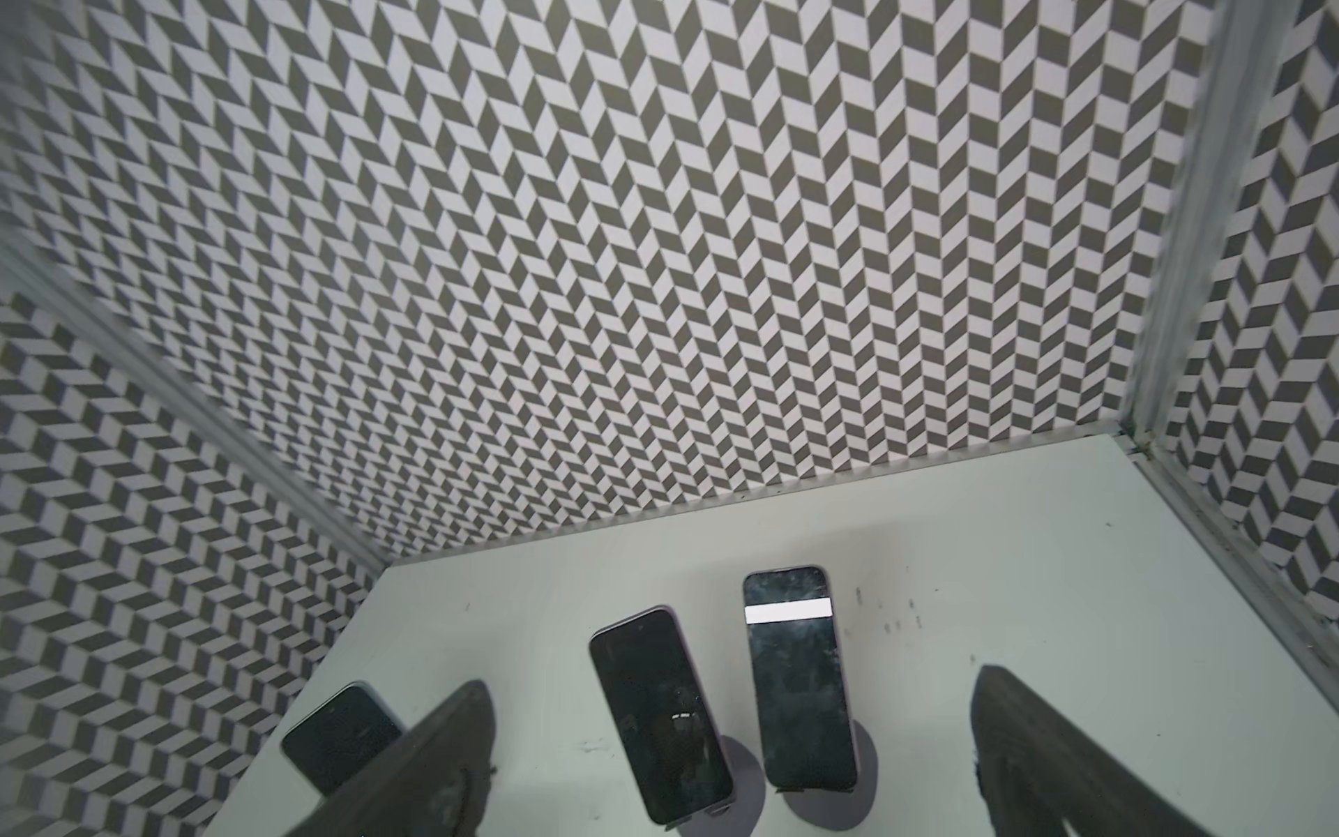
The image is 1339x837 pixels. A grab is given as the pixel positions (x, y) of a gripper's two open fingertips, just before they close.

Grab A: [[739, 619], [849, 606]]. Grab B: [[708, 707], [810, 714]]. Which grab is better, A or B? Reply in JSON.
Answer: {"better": "A", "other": "finger_hits_object"}

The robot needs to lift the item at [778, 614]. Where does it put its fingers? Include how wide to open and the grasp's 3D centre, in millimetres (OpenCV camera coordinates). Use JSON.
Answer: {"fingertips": [[743, 679], [862, 675]], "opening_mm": 90, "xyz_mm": [63, 168, 352]}

